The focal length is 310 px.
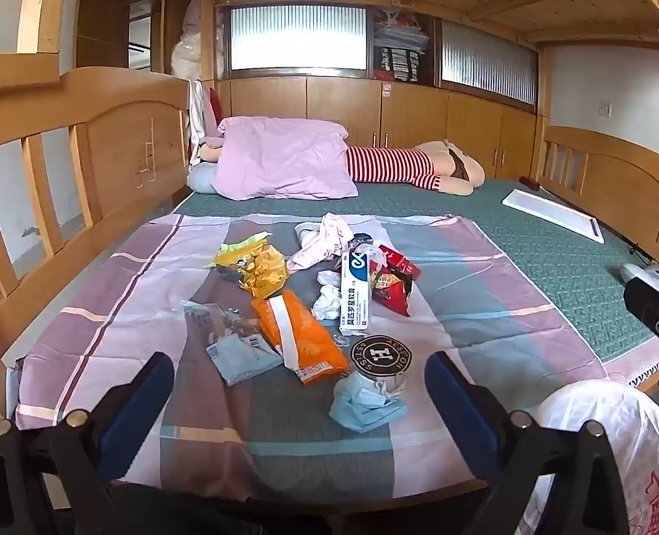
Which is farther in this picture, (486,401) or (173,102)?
(173,102)

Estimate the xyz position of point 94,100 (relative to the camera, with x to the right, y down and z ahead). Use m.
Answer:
(-0.498, -0.371, 0.447)

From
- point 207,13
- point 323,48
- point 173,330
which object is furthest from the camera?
point 323,48

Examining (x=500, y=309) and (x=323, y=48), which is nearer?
(x=500, y=309)

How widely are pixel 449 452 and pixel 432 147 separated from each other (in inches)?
51.39

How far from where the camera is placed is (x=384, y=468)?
269mm

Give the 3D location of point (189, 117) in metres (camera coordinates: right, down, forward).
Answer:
(-0.554, -0.616, 1.045)

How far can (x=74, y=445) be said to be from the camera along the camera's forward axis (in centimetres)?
4.6

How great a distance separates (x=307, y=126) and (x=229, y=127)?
0.320 metres

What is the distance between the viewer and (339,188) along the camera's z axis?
3.300 feet

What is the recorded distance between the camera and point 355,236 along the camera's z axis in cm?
61.4

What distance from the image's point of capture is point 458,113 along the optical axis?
1461 millimetres

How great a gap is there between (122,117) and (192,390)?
2.290ft

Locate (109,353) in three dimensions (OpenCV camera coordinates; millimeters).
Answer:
(-312, 126, 346)

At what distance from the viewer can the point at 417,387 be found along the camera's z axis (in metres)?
0.355

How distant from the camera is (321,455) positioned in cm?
27.5

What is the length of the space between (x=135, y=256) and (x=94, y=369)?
0.341 metres

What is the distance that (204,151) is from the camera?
1097mm

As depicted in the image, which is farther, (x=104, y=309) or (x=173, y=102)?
(x=173, y=102)

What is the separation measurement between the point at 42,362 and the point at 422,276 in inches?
27.10

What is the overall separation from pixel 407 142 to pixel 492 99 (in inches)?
25.90

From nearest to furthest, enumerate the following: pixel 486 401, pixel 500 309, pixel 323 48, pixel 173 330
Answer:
pixel 486 401, pixel 173 330, pixel 500 309, pixel 323 48

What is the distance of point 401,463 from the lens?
0.894 feet
